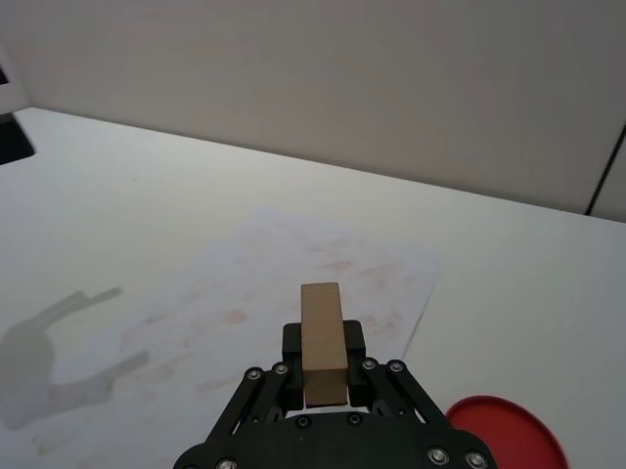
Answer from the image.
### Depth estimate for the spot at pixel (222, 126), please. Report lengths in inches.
About 22.3 inches.

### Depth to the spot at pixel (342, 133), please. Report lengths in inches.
About 19.1 inches.

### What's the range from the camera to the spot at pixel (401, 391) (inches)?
About 5.4 inches.

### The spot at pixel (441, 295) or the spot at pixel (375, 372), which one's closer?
The spot at pixel (375, 372).

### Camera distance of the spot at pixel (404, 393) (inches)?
About 5.3 inches.

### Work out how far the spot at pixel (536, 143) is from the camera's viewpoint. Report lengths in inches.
About 15.4 inches.

